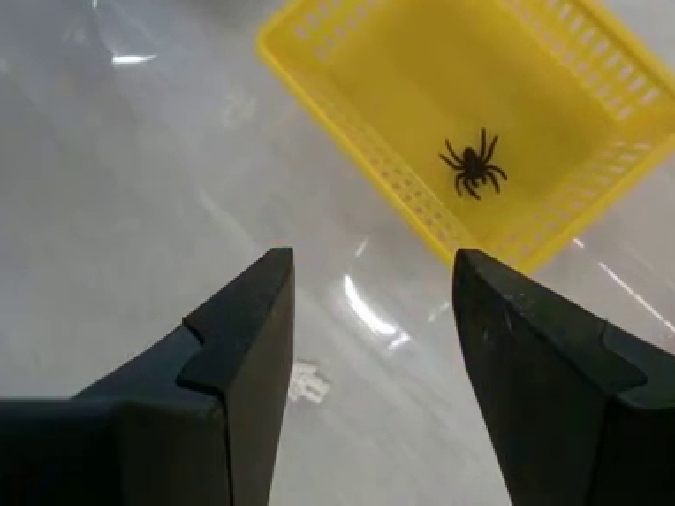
the spider located at (474,163) side relative to gripper (left/right): right
gripper advance to level with the spider located at (474,163): 17.4 cm
